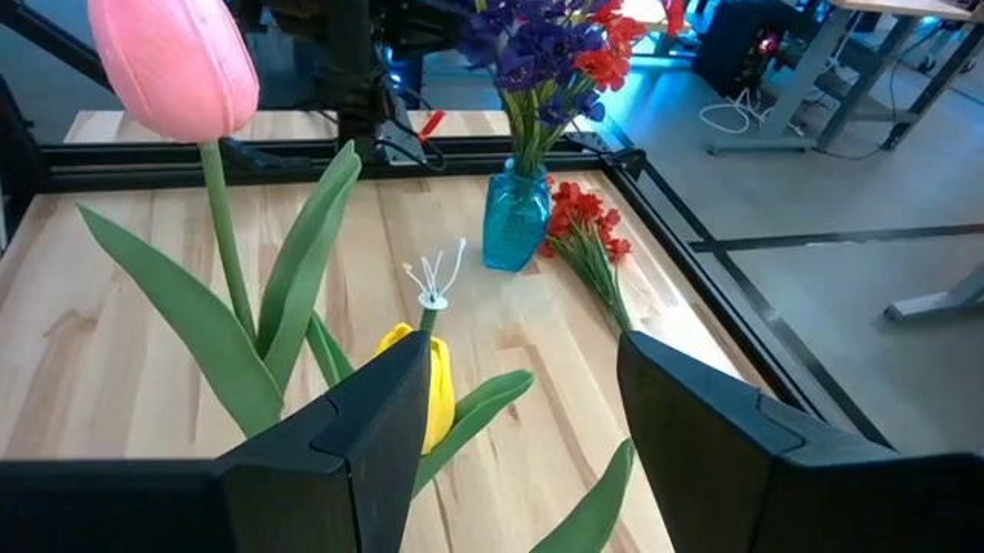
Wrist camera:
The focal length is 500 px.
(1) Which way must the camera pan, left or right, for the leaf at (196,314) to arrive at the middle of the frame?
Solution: left
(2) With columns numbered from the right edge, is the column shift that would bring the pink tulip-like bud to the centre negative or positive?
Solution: negative
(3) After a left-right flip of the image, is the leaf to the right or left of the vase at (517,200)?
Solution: right
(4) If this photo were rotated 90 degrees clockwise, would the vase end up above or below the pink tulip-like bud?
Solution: below
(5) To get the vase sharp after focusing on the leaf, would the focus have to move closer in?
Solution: no
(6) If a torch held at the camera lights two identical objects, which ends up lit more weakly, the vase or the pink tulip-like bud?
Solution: the vase
